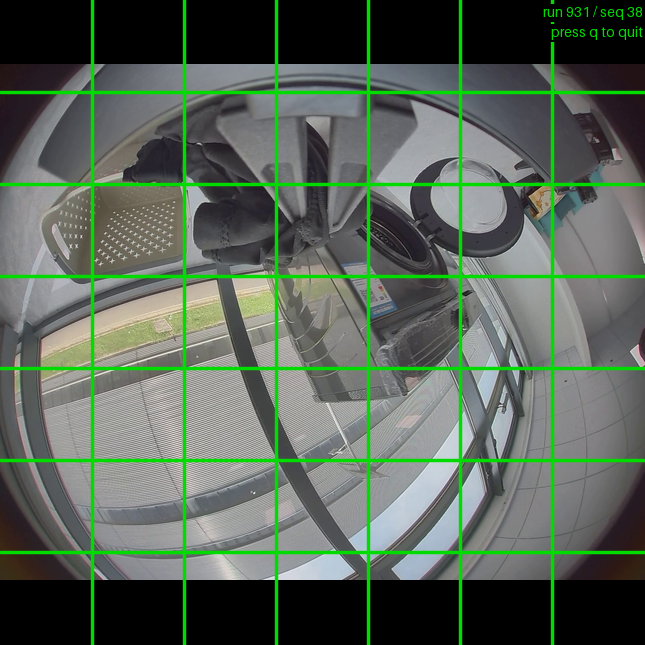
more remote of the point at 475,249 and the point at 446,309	point at 475,249
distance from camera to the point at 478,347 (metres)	1.724
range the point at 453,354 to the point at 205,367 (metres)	1.776
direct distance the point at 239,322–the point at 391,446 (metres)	1.058
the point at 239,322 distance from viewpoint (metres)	0.700
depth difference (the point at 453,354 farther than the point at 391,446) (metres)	0.443
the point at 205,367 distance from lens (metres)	0.682
